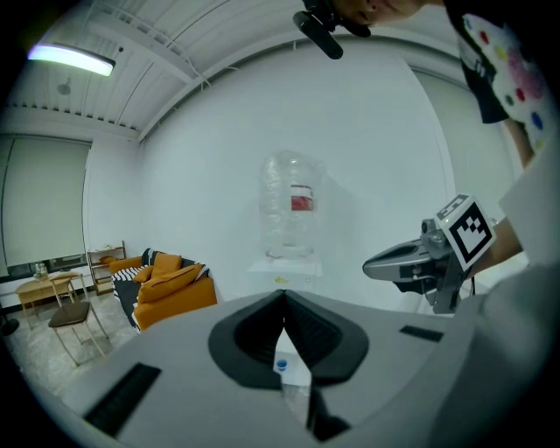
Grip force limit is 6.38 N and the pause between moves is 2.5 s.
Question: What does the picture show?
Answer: A fisheye view of a white-walled room with an orange sofa, a large clear bottle on a white stand, a gripper in front and a person holding a marked device at the right.

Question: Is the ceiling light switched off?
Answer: No, it's on.

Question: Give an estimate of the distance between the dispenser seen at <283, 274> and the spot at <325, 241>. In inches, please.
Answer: 14.6

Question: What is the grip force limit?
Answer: The grip force limit is 6.38 N.

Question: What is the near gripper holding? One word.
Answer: Nothing

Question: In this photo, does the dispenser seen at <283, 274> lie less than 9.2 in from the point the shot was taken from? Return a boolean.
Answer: false

